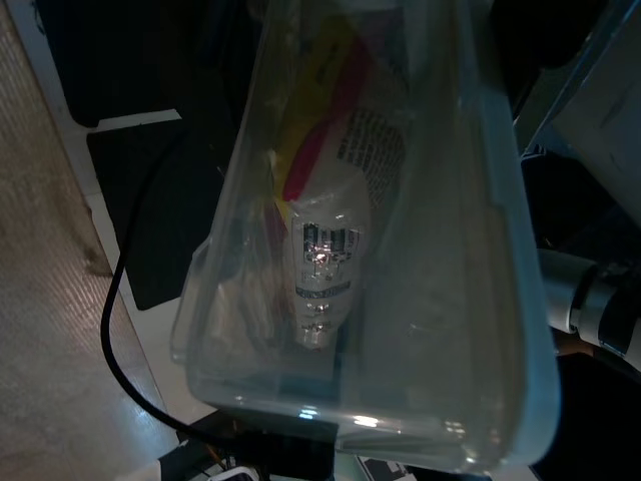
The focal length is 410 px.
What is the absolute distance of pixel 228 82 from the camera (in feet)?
0.227

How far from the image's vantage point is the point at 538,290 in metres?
0.068

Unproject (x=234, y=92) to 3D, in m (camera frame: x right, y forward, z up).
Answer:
(-0.015, 0.072, 0.025)

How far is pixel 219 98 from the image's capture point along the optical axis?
70 mm

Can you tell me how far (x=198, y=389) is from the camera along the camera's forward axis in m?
0.080

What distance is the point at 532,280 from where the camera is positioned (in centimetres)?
6.8

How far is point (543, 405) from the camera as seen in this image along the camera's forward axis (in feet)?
0.208

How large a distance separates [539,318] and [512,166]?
0.025m

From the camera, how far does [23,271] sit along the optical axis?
219 mm

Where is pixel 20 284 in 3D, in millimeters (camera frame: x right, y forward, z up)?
(-167, 225, -27)

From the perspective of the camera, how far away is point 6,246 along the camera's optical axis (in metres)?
0.203

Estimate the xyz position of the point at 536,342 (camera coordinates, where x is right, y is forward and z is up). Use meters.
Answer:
(0.035, 0.066, -0.017)

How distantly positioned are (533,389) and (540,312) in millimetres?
12

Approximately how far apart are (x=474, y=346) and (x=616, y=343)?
296 mm

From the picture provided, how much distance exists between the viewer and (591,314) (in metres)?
0.307

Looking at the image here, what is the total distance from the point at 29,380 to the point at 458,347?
0.317m

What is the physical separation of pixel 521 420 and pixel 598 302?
11.84 inches

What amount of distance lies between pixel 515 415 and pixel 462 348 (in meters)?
0.015
